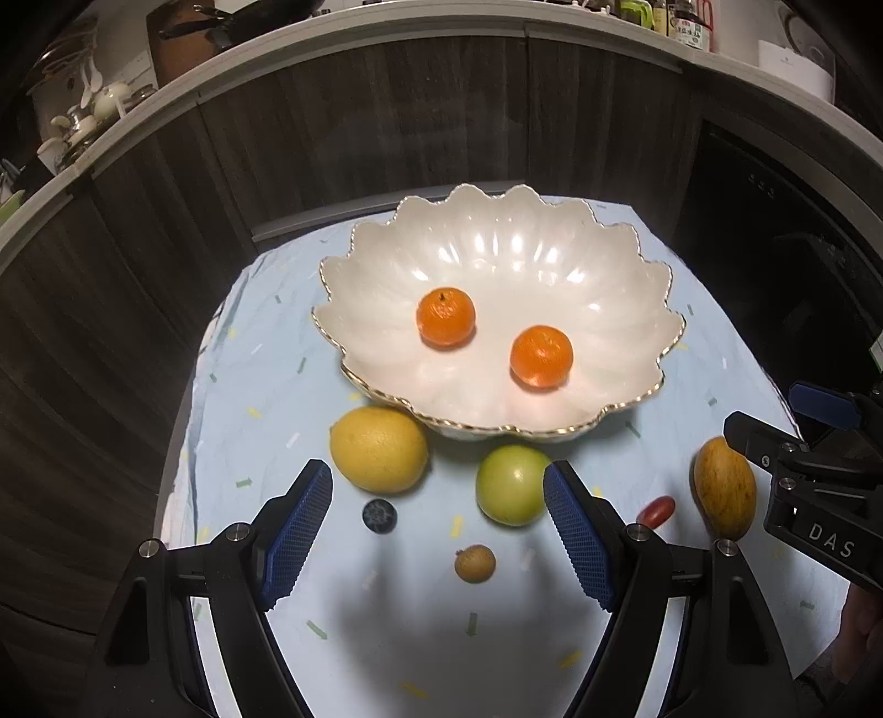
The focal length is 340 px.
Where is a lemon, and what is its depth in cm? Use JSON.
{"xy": [378, 447], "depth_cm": 18.1}
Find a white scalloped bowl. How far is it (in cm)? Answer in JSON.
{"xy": [531, 260], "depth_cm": 32.3}
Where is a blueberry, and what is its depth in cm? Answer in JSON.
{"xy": [378, 515], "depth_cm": 19.4}
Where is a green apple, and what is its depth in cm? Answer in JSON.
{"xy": [510, 472], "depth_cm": 17.2}
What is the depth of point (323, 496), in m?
0.103
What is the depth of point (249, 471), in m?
0.223
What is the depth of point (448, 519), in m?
0.199
